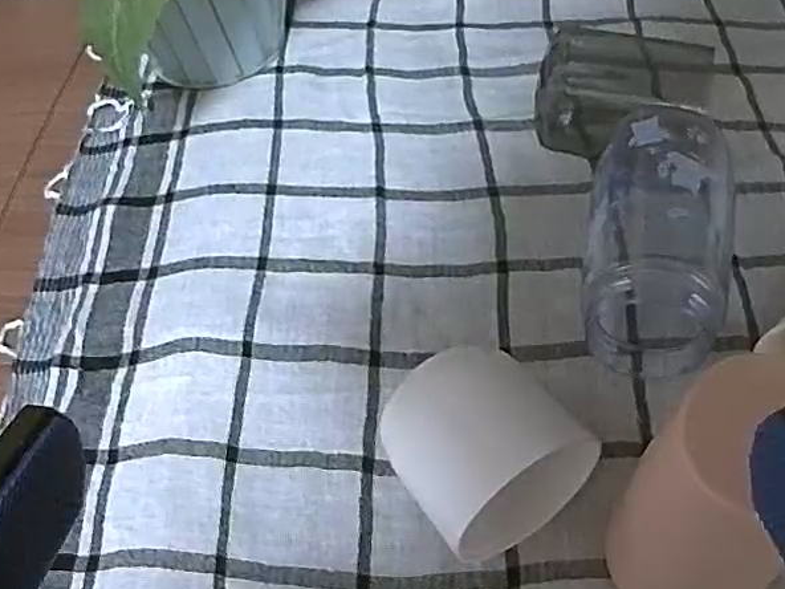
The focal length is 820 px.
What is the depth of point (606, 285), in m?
0.329
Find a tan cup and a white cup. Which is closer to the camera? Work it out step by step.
Tan cup: pixel (687, 552), depth ≈ 23.5 cm
White cup: pixel (474, 438), depth ≈ 27.7 cm
Comparison: 23.5 < 27.7
Closer: tan cup
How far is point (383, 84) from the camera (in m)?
0.511
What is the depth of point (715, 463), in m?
0.218
